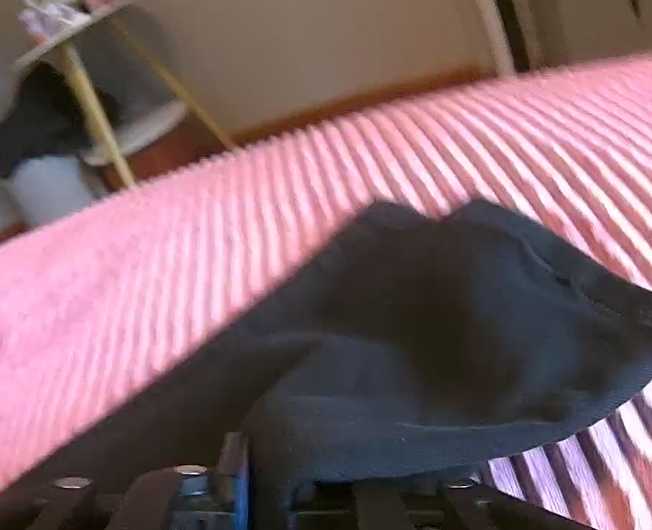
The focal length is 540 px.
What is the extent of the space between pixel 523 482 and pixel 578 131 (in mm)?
255

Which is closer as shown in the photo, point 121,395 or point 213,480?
point 213,480

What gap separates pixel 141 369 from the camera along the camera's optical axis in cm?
28.7

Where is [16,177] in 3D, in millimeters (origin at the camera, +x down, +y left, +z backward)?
(-351, 1120, -1743)

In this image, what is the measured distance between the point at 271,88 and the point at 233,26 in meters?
0.255

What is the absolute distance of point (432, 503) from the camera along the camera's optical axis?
8.2 centimetres

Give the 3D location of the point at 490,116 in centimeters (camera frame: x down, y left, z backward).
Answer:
(-10.7, -11.9, -36.7)

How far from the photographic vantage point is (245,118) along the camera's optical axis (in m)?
1.900

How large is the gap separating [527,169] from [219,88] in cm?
171.2

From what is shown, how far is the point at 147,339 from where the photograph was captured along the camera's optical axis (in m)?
0.310

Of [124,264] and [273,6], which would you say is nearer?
[124,264]

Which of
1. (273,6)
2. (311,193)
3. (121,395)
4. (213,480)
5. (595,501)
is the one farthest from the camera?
(273,6)

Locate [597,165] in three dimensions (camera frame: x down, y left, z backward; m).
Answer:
(-0.061, -0.160, -0.289)

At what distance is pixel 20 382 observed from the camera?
0.333 metres

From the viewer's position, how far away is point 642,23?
1.087 meters

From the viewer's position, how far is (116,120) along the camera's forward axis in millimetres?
1808

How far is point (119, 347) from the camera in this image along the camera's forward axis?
0.315m

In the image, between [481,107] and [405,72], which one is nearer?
[481,107]

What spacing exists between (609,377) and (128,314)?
11.56 inches

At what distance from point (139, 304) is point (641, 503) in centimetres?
31.4

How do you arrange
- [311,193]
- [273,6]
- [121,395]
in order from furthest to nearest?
[273,6]
[311,193]
[121,395]

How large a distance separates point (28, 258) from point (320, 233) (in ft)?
1.215

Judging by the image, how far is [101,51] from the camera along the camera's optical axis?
1751mm
